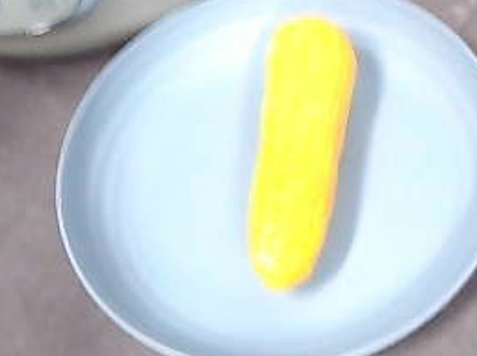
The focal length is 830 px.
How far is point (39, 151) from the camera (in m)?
0.42
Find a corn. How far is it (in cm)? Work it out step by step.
Pixel: (312, 58)
Edge pixels: (258, 148), (339, 158)
Apparent size = sqrt((339 - 258)**2 + (158 - 148)**2) = 82 px
Actual size ~ 3.5 cm
Distance = focal length * actual size / apparent size = 830 * 3.5 / 82 = 35.4 cm
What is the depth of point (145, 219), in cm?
38.8
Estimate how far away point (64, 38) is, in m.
0.41
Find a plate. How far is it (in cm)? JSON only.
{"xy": [160, 145], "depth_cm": 40.4}
